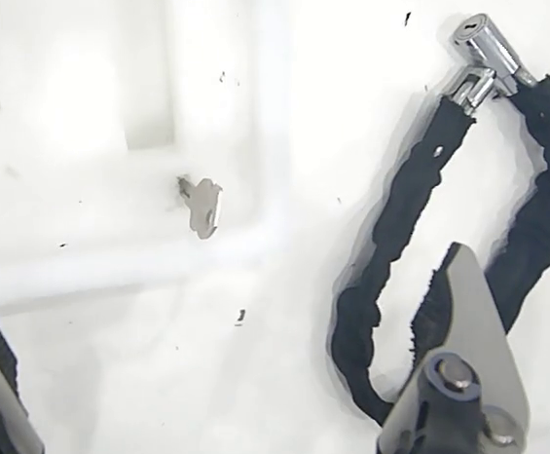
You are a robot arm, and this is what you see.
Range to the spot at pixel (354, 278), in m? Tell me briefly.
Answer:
The spot at pixel (354, 278) has a depth from the camera of 0.298 metres.
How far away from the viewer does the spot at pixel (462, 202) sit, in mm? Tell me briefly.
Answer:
Along the camera's viewing axis, the spot at pixel (462, 202) is 309 millimetres out.
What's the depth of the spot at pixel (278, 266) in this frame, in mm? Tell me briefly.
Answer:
The spot at pixel (278, 266) has a depth from the camera of 274 millimetres.
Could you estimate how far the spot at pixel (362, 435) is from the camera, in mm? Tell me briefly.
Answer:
The estimated depth of the spot at pixel (362, 435) from the camera is 360 millimetres.
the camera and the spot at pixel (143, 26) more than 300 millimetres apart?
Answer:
Nope
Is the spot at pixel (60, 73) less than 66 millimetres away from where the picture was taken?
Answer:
Nope
